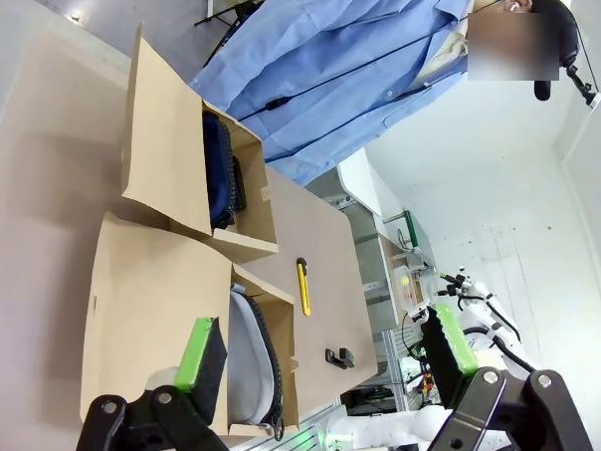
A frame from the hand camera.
Report the depth value at the spot at column 184, row 109.
A: 981 mm
B: 501 mm
C: 256 mm
Answer:
B: 501 mm
Need to know if the spot at column 501, row 264 is further from the camera than the spot at column 93, row 175.
A: Yes
B: No
Answer:
A: Yes
How far does the spot at column 74, row 219 lie from the point of view of this shot?
A: 385 mm
B: 764 mm
Answer:
A: 385 mm
Tell me the distance from the viewpoint to the spot at column 14, row 335.
A: 274 mm
B: 795 mm
C: 466 mm
Answer:
A: 274 mm
What depth would a depth sensor at the camera report for the spot at column 33, row 189?
A: 191 mm
B: 108 mm
C: 338 mm
D: 61 mm
Answer:
C: 338 mm
Depth to the spot at column 597, row 117, please.
A: 2182 mm
B: 3807 mm
Answer:
A: 2182 mm
How far do you reckon the spot at column 33, row 189 is from the spot at column 14, row 335?
A: 167 mm
B: 26 mm
C: 90 mm
D: 48 mm
Answer:
A: 167 mm
